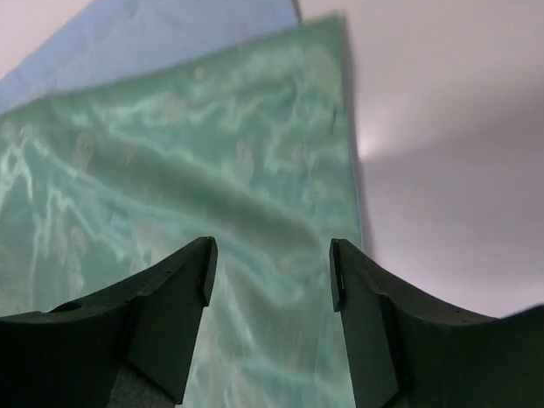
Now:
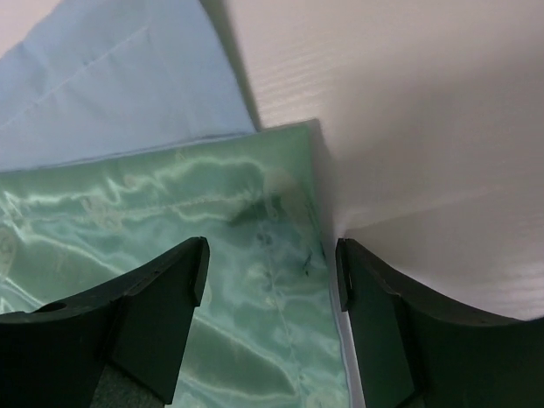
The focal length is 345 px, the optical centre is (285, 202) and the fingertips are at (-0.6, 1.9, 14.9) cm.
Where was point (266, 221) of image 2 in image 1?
[303, 94]
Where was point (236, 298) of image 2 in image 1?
[274, 165]
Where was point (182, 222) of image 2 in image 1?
[237, 106]
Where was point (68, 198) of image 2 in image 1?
[145, 101]
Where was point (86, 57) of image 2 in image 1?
out of view
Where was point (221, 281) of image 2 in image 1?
[264, 152]
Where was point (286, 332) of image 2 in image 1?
[312, 189]
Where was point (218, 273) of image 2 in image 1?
[262, 145]
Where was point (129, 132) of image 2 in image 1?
[200, 40]
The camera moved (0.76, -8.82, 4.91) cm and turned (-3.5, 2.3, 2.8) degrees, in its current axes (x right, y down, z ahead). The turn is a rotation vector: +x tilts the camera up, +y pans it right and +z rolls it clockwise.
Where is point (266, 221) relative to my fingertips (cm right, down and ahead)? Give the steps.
In image 1: (303, 94)
Lens distortion: small
Without the rotation = (303, 94) rotated by (3.5, -2.3, -2.8) degrees = (283, 70)
Disparity in y = 70 − 221 = -151 px
Pixels from centre = 70 − 202 = -132 px
Depth = (focal length × move down − pixels from centre × move ahead) / disparity = (345 × (-8.82) − (-132) × 4.91) / (-151) = (-3042.9 − (-648.12)) / (-151) = -2394.78 / (-151) = 15.9 cm
Right of the camera = (x − centre x) × depth / focal length = (266 − 285) × 15.9 / 345 = -0.9 cm
Down from the camera = (y − centre y) × depth / focal length = (221 − 202) × 15.9 / 345 = 0.9 cm
From the fingertips = (right, down, depth) − fingertips = (-0.9, 0.9, 15.9) − (-0.6, 1.9, 14.9) = (-0.3, -1.0, 1.0) cm
Between the fingers? maybe
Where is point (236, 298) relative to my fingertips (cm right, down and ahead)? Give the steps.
In image 1: (274, 165)
Lens distortion: small
Without the rotation = (274, 165) rotated by (3.5, -2.3, -2.8) degrees = (258, 144)
Disparity in y = 144 − 298 = -154 px
Pixels from centre = 144 − 202 = -58 px
Depth = (focal length × move down − pixels from centre × move ahead) / disparity = (345 × (-8.82) − (-58) × 4.91) / (-154) = (-3042.9 − (-284.78)) / (-154) = -2758.12 / (-154) = 17.9 cm
Right of the camera = (x − centre x) × depth / focal length = (236 − 285) × 17.9 / 345 = -2.5 cm
Down from the camera = (y − centre y) × depth / focal length = (298 − 202) × 17.9 / 345 = 5.0 cm
From the fingertips = (right, down, depth) − fingertips = (-2.5, 5.0, 17.9) − (-0.6, 1.9, 14.9) = (-1.9, 3.1, 3.0) cm
Between the fingers? no
